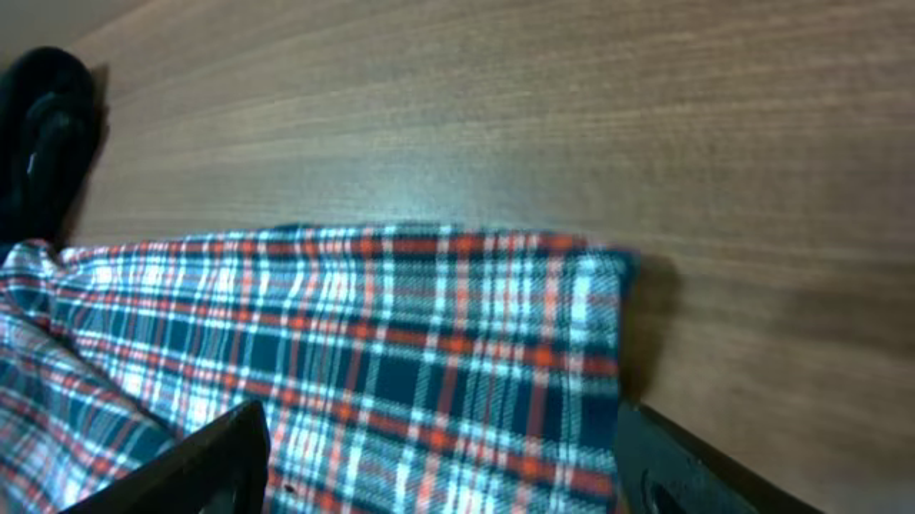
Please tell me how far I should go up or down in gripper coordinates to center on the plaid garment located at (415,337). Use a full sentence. The gripper's vertical error to the plaid garment located at (415,337), expressed in its own frame, is 1.5 in down.
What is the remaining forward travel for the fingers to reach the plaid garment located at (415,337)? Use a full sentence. The approach-axis offset between the TCP and the plaid garment located at (415,337) is 3.4 in.
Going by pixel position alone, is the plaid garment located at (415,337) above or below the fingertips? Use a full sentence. In the camera image, the plaid garment located at (415,337) is above the fingertips.
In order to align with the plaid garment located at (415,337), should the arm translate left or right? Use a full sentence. Relative to the gripper, the plaid garment located at (415,337) is on the left.
